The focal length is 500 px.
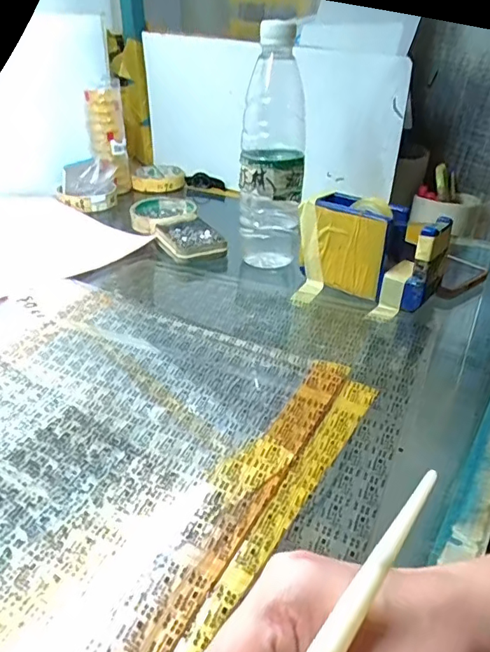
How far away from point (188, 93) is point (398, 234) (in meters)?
0.441

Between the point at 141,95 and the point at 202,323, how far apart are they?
0.565 meters

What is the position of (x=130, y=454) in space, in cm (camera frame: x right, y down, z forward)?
(-6.8, 7.6, 29.7)

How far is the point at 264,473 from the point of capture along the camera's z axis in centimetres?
28.8

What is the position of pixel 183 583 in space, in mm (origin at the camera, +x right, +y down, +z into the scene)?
(-28, 119, 232)

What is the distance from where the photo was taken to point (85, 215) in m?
0.683

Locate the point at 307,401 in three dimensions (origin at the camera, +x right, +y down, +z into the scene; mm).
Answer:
(42, 51, 342)

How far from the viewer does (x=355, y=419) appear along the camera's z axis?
1.081 feet

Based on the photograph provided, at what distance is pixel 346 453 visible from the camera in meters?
0.304

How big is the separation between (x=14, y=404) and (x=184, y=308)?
169 millimetres

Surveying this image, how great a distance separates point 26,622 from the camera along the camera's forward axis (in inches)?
8.46

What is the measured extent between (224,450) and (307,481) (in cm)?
5.2

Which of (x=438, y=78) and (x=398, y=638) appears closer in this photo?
(x=398, y=638)

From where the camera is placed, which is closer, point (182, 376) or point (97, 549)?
point (97, 549)

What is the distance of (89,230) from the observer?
0.630 metres

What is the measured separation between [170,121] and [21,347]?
21.69 inches

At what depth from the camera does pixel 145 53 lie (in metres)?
0.780

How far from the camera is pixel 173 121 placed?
81.3 centimetres

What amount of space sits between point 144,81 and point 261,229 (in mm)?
445

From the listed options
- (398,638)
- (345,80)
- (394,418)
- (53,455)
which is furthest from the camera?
(345,80)

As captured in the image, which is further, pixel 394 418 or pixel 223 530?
pixel 394 418

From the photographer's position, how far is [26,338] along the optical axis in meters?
0.407

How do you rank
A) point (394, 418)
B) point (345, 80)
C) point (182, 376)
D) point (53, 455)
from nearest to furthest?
point (53, 455) → point (394, 418) → point (182, 376) → point (345, 80)
